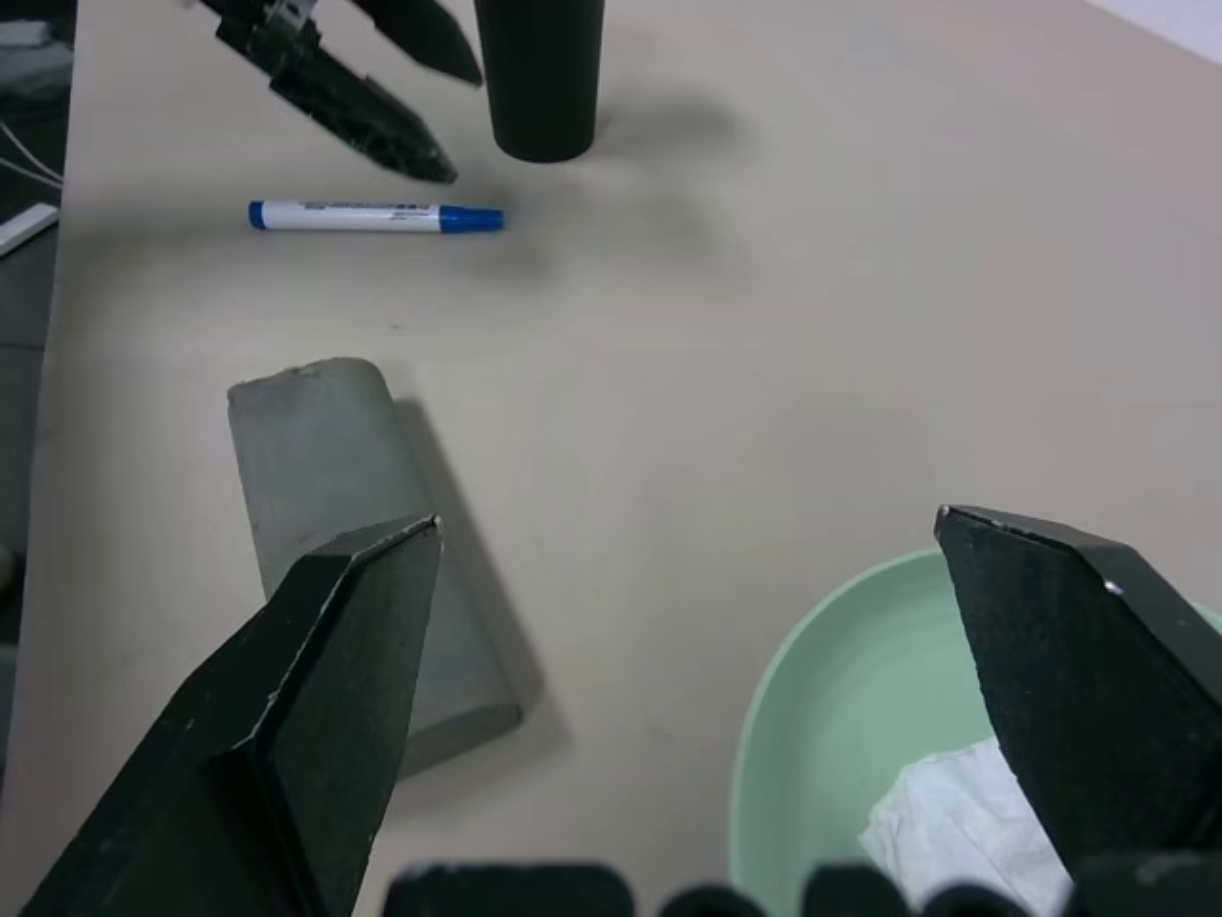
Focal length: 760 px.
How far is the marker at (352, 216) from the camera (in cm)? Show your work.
True span ~ 12.1 cm
Opposite edges: (248, 214), (502, 219)
Span in the image = sqrt((502 - 248)**2 + (219 - 214)**2) = 254 px
Distance = focal length * true span / span in the image = 760 * 12.1 / 254 = 36.2 cm
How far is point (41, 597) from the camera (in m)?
0.24
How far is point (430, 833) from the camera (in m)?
0.20
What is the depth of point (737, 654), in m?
0.24
